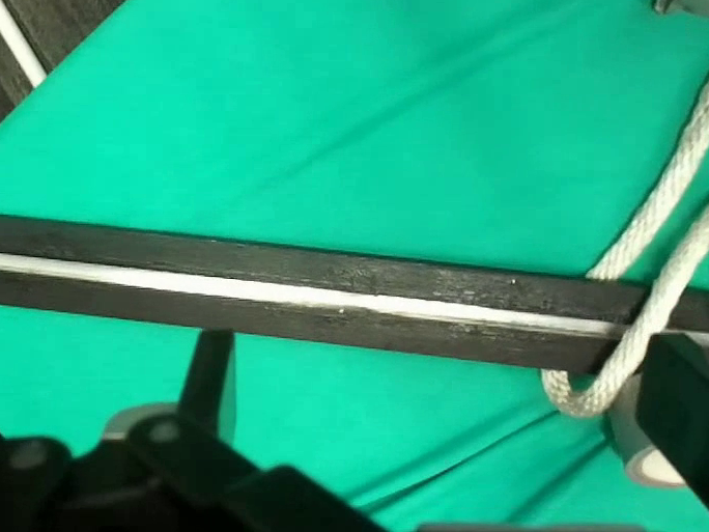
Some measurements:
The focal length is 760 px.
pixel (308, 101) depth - 20.8 in
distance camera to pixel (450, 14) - 20.3 in
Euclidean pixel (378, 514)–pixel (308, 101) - 12.5 in
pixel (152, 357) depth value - 22.4 in
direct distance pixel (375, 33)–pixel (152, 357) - 11.3 in
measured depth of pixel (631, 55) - 20.5 in
